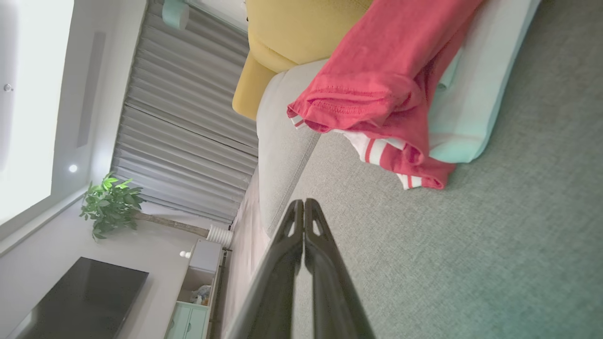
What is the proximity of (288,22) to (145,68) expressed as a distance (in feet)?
10.832

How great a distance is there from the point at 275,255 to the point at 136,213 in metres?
3.793

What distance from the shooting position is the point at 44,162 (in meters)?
2.456

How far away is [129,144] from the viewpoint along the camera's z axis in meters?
3.393

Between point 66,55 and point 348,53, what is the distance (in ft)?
11.370

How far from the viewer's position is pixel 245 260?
227.7 cm

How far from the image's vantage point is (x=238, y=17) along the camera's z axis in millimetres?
2416

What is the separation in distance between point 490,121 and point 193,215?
14.313 ft

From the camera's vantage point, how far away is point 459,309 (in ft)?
0.382

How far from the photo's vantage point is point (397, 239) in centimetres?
16.2

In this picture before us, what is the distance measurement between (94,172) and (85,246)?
1.362 meters

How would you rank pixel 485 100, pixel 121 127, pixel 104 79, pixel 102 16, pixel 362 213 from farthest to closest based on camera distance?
pixel 121 127 → pixel 104 79 → pixel 102 16 → pixel 362 213 → pixel 485 100

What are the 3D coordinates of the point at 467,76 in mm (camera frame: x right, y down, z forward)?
(96, -65, 131)

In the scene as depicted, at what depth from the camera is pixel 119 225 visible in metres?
3.078

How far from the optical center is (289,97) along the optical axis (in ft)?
2.951

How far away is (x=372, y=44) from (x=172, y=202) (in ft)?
14.102

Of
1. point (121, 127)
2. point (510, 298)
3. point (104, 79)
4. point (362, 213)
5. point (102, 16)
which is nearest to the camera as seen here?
point (510, 298)

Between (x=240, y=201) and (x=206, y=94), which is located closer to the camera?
(x=206, y=94)

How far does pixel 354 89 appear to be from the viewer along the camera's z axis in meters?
0.149

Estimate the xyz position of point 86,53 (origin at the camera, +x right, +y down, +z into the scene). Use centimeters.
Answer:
(-244.9, -153.6, 250.4)

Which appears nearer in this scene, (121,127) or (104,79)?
(104,79)

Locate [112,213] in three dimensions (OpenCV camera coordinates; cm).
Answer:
(-232.1, 31.6, 279.0)

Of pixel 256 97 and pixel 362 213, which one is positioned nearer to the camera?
pixel 362 213
